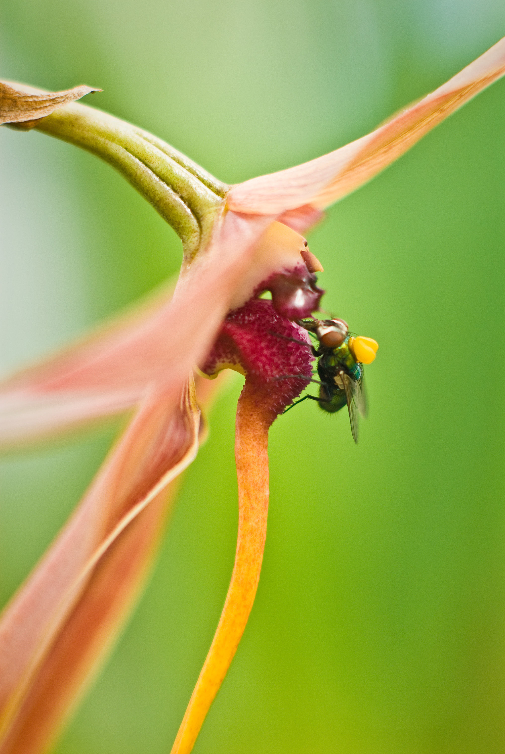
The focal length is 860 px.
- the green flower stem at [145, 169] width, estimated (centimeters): 0.4
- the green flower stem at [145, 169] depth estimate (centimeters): 6.5
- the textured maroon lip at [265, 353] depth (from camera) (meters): 0.072
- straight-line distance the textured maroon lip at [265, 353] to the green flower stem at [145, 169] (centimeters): 1.8
